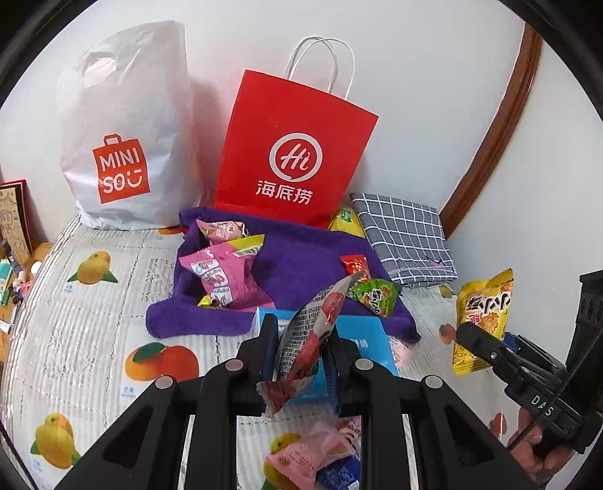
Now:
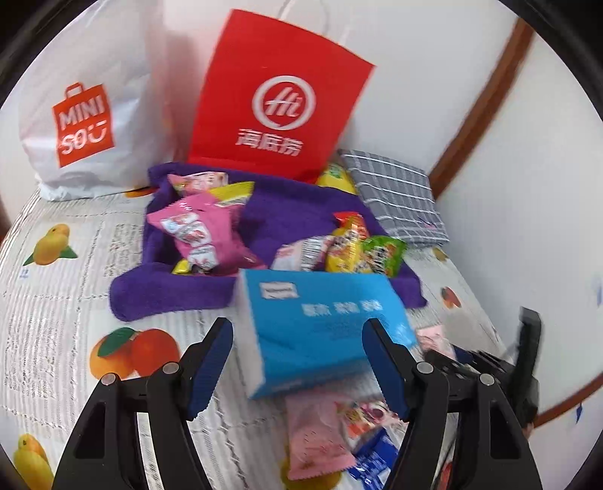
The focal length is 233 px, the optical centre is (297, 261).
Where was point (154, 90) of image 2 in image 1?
[183, 145]
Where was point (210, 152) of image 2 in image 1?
[232, 199]
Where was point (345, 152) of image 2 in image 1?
[355, 195]
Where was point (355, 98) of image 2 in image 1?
[360, 149]
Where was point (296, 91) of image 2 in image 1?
[306, 147]
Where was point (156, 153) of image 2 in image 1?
[185, 197]
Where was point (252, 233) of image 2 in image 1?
[266, 274]
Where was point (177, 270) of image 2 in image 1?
[201, 302]
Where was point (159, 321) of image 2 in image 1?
[184, 340]
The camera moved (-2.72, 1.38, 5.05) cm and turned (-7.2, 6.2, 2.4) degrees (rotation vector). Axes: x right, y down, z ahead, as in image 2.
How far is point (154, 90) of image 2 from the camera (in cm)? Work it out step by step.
Same point in image 1: (183, 145)
Lens distortion: too large to triangulate
Depth ≈ 17.4 cm
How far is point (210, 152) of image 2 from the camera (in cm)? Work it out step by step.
Same point in image 1: (232, 199)
Lens distortion: too large to triangulate
Depth ≈ 28.9 cm
